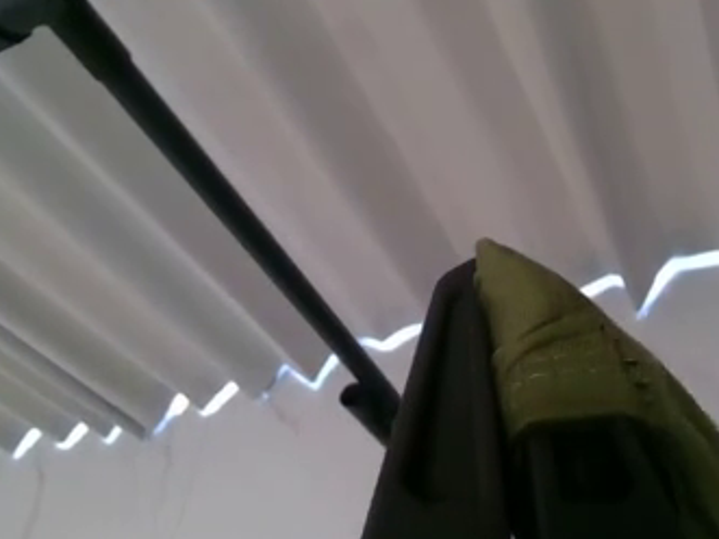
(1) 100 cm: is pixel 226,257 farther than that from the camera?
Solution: yes
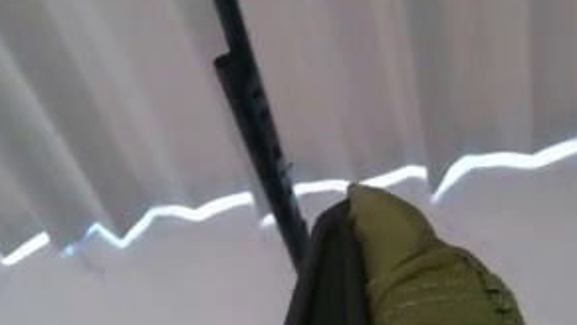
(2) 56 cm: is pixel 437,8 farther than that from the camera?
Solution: yes
